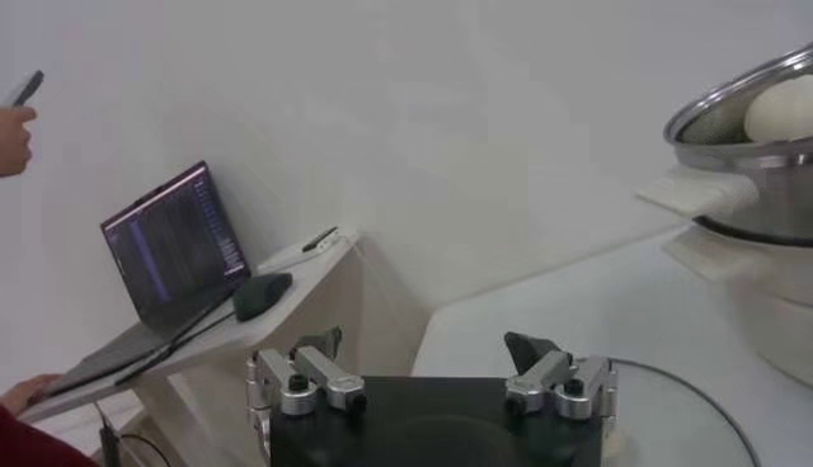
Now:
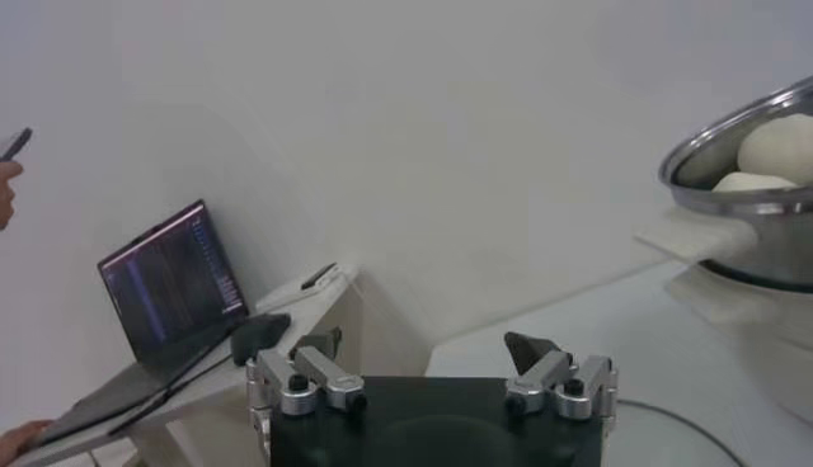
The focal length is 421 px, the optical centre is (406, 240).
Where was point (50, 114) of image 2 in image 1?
[47, 71]
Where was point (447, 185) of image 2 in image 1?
[450, 149]
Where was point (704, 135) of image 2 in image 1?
[712, 96]
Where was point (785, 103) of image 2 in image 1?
[797, 65]
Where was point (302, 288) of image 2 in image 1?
[304, 251]
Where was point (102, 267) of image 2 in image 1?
[105, 228]
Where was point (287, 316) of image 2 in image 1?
[289, 276]
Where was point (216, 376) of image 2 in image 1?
[219, 331]
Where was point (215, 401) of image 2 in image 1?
[218, 354]
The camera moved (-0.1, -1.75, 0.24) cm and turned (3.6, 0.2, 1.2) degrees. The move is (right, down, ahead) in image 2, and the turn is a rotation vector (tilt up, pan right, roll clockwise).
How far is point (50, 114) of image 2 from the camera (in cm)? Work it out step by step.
Match in image 1: (47, 71)
Lens distortion: small
With the camera's turn undone = (47, 71) rotated by (-3.6, -0.2, -1.2) degrees = (49, 108)
Shift in y = 108 - 114 = -6 px, too small to triangulate
Depth: about 94.2 cm
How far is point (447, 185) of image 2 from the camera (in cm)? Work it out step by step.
Match in image 1: (450, 149)
Lens distortion: small
With the camera's turn undone = (450, 149) rotated by (-3.6, -0.2, -1.2) degrees = (446, 176)
Shift in y = 176 - 185 = -9 px, too small to triangulate
Depth: about 72.2 cm
